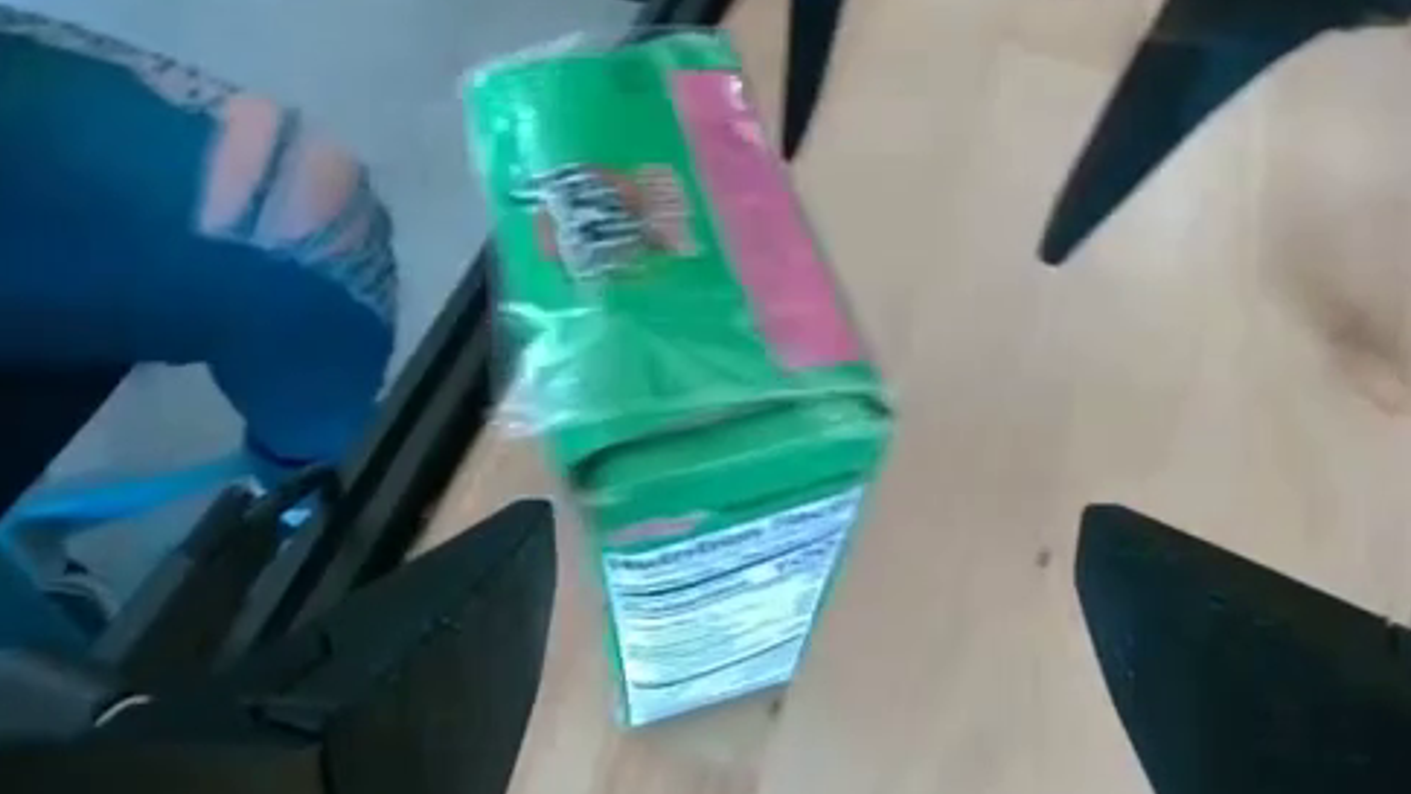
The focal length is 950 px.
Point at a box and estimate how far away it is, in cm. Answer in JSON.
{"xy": [682, 391], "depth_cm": 11.1}
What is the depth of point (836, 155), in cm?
30.5
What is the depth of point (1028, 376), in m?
0.261
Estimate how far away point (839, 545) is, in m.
0.134
